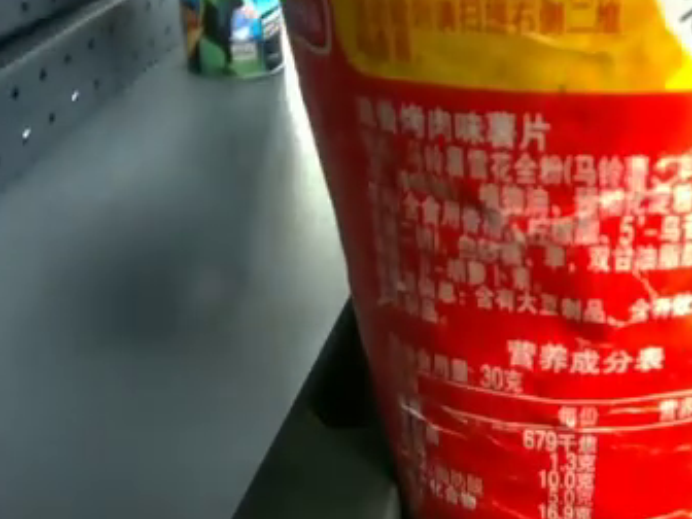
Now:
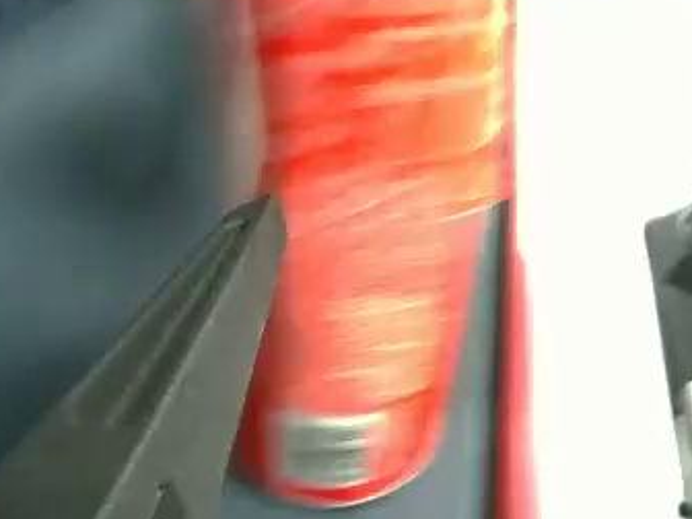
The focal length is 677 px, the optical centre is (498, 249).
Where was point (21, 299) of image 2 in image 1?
[102, 457]
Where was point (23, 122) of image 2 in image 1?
[83, 239]
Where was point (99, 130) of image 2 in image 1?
[162, 244]
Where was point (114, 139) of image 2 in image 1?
[178, 253]
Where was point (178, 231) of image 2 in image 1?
[258, 362]
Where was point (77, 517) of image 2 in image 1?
on the gripper
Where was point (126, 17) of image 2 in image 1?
[174, 112]
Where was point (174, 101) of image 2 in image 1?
[234, 206]
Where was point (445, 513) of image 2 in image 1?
out of view
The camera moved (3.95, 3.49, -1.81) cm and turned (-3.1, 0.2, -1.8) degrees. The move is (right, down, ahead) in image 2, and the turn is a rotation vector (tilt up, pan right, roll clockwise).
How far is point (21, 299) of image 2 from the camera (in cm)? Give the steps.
In image 1: (102, 457)
Lens distortion: small
Corrected for the turn = (102, 457) rotated by (3.1, -0.2, 1.8) degrees = (99, 406)
Parallax in y = 406 − 299 = 107 px
Pixels from centre = 406 − 249 = 157 px
Depth = (focal length × move down − pixels from centre × move ahead) ÷ parallax = (677 × 3.49 − 157 × (-1.81)) ÷ 107 = (2362.73 − (-284.17)) ÷ 107 = 2646.9 ÷ 107 = 24.7 cm
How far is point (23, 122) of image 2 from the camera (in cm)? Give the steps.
In image 1: (83, 239)
Lens distortion: small
Corrected for the turn = (83, 239) rotated by (3.1, -0.2, 1.8) degrees = (80, 189)
Parallax in y = 189 − 122 = 67 px
Pixels from centre = 189 − 249 = -60 px
Depth = (focal length × move down − pixels from centre × move ahead) ÷ parallax = (677 × 3.49 − (-60) × (-1.81)) ÷ 67 = (2362.73 − 108.6) ÷ 67 = 2254.13 ÷ 67 = 33.6 cm
